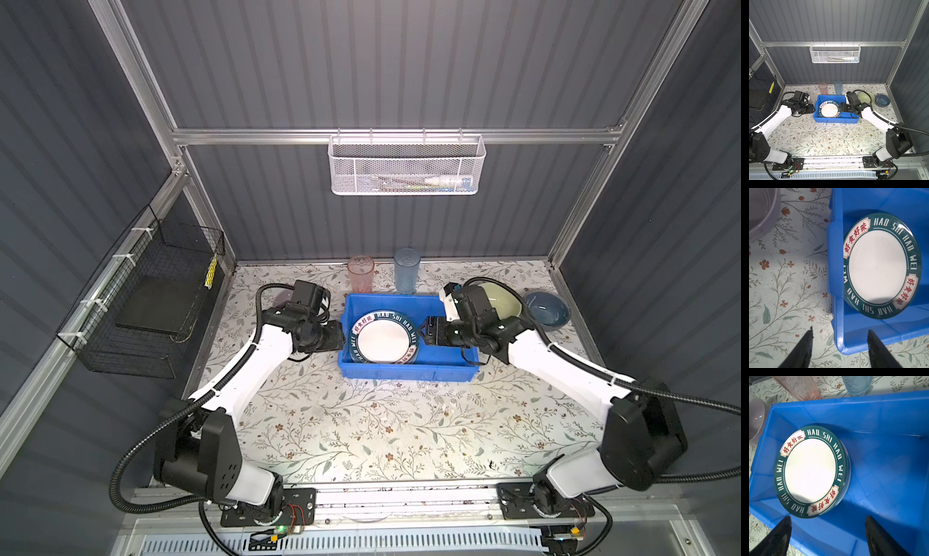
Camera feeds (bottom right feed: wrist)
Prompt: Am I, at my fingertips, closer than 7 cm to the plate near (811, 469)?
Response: No

